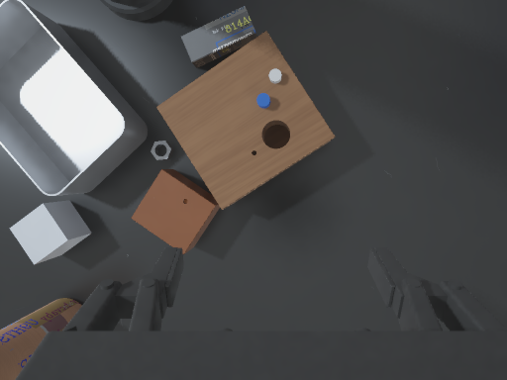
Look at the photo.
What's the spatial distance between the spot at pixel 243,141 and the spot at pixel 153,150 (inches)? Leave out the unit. 4.1
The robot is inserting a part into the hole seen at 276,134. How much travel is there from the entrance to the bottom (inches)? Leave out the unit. 1.2
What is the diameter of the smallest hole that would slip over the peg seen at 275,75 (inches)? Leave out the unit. 0.4
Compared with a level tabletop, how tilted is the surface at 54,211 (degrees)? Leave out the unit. 89
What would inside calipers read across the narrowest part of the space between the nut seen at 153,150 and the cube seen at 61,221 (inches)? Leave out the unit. 4.3
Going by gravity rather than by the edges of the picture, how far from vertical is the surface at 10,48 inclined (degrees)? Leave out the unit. 1
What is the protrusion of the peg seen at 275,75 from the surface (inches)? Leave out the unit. 0.3
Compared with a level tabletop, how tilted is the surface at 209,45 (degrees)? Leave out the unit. 0
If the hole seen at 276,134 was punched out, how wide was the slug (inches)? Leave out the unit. 1.0
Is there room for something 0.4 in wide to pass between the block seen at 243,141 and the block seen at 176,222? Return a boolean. false
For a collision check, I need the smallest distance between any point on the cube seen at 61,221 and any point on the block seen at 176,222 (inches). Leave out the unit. 2.6
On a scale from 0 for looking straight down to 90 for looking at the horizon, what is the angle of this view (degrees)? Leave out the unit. 6
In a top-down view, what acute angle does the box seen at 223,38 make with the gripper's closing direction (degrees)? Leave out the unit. 23
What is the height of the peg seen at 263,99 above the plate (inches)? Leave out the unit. 0.4
